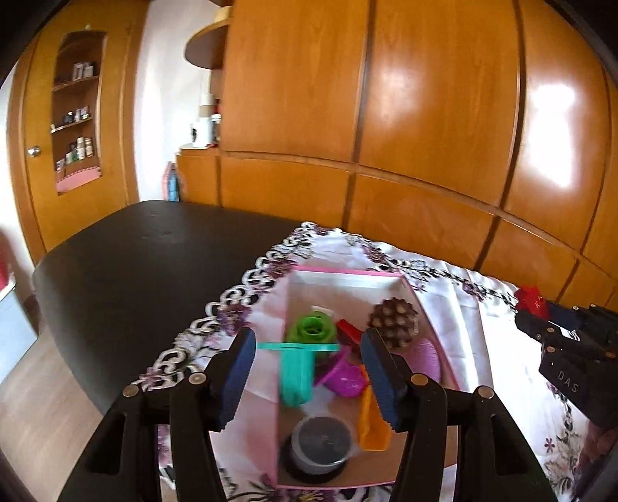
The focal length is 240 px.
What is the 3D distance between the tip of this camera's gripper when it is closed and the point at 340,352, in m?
0.10

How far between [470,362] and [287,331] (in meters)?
0.26

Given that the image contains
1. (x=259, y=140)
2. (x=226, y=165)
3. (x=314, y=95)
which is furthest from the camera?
(x=226, y=165)

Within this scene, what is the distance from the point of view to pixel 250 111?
499 mm

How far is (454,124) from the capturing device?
0.37 meters

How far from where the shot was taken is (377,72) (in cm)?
36.4

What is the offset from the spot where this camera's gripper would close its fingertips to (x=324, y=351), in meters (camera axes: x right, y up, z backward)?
(0.017, -0.044, -0.088)

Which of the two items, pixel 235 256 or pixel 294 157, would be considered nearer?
pixel 235 256

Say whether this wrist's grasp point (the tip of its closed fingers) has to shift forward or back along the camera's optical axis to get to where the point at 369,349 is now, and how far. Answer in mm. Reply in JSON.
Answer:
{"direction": "back", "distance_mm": 26}

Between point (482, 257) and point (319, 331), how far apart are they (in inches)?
20.36

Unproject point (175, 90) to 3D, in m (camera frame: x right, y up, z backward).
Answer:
(-0.795, 1.081, -0.956)

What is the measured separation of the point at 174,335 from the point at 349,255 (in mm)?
336

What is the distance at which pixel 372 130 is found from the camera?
44.6 cm

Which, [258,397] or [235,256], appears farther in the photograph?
[235,256]

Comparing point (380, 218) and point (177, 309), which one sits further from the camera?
point (380, 218)

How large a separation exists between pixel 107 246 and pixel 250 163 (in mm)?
434

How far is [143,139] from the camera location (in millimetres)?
1199

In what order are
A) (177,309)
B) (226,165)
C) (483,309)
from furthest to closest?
(226,165) > (483,309) > (177,309)

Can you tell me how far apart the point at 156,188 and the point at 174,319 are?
1.56m

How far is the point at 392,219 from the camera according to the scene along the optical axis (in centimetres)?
53.8

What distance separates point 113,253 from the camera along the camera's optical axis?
1.348 feet

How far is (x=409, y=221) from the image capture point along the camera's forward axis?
1.729ft

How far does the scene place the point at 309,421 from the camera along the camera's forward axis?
141mm

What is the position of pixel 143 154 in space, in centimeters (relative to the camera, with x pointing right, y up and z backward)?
(-117.9, 83.3, -126.2)

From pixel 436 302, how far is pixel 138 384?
1.468ft

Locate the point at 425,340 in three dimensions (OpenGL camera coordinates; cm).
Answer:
(14.1, -8.4, -25.1)

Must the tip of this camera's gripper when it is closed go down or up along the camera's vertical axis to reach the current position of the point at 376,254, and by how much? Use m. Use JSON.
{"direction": "up", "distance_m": 0.068}
